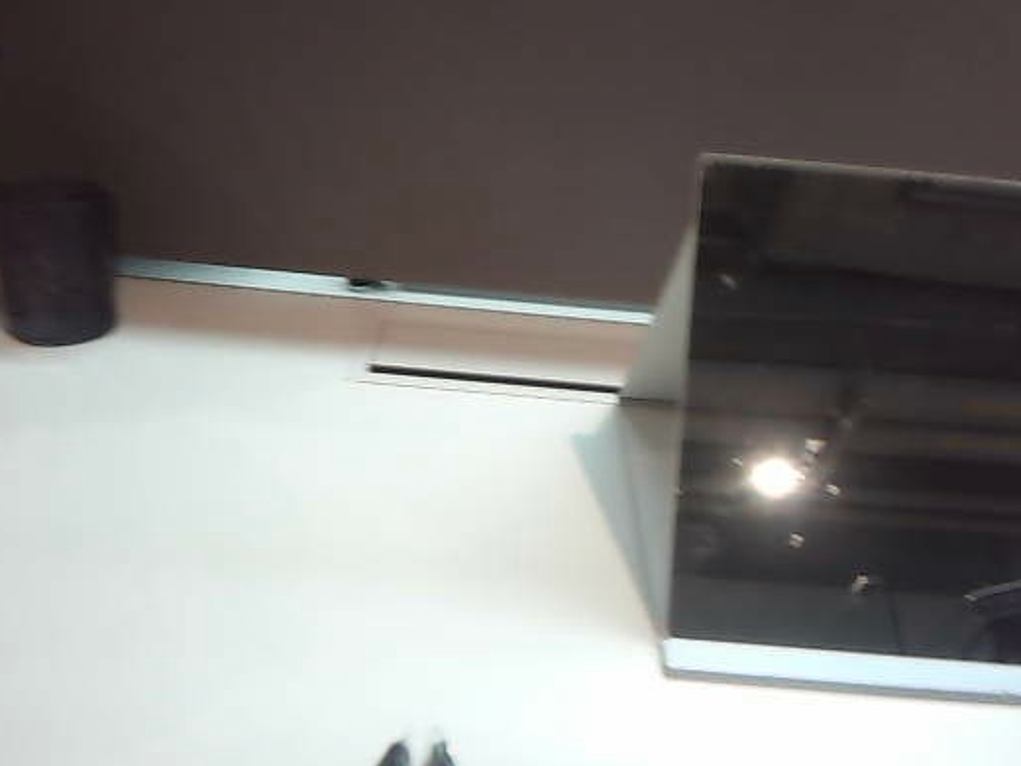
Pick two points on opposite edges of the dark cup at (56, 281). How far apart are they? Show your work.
Actual size ≈ 11.1 cm
Edges: (45, 179), (64, 344)
Size in the image = √((64 - 45)² + (344 - 179)²) = 166 px
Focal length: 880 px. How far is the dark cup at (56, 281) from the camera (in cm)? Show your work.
Distance = focal length × actual size / size in the image = 880 × 11.1 / 166 = 58.8 cm
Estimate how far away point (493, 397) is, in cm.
59.4
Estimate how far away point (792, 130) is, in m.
0.644
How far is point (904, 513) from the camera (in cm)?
41.7
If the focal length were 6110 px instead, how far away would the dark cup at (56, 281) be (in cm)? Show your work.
Distance = focal length × actual size / size in the image = 6110 × 11.1 / 166 = 408.6 cm
